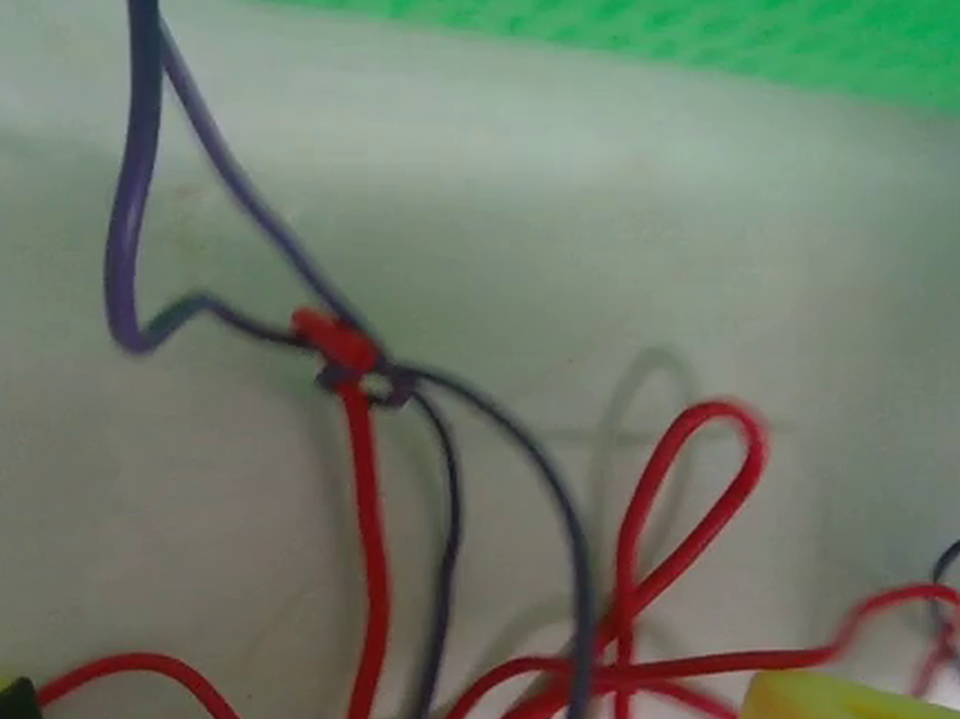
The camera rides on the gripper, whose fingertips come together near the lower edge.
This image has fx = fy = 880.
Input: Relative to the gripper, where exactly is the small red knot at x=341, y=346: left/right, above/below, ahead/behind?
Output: left by 5 mm / up by 30 mm / forward by 31 mm
